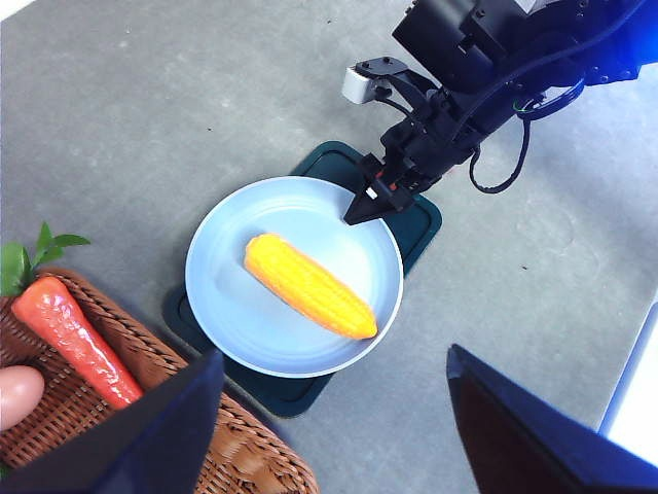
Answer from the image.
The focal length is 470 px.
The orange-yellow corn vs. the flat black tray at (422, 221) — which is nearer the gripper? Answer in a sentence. My pick is the orange-yellow corn.
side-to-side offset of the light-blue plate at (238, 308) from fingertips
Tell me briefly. 0.095 m left, roughly.
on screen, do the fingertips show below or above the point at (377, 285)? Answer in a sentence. In the photo, the fingertips are below the point at (377, 285).
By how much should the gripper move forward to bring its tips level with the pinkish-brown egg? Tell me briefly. 0.188 m forward.
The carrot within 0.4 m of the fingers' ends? Yep
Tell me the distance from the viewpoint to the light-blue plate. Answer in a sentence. It's about 0.442 m away.
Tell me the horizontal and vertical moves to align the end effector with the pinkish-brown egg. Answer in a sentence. Shift it 0.244 m left and 0.160 m down.
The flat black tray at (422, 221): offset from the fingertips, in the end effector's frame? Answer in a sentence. Move 0.090 m right, 0.078 m down and 0.374 m forward.
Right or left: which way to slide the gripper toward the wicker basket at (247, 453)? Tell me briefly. Left, I think.
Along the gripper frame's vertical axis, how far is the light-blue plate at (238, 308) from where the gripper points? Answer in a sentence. It's 0.138 m down.
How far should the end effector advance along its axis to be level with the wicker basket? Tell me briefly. 0.174 m from the fingertips.
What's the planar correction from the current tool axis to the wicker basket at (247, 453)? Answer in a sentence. The in-plane displacement from the gripper axis to the wicker basket at (247, 453) amounts to 0.069 m left and 0.200 m down.
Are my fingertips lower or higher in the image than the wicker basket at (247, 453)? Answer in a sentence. In the image, the fingertips appear higher than the wicker basket at (247, 453).
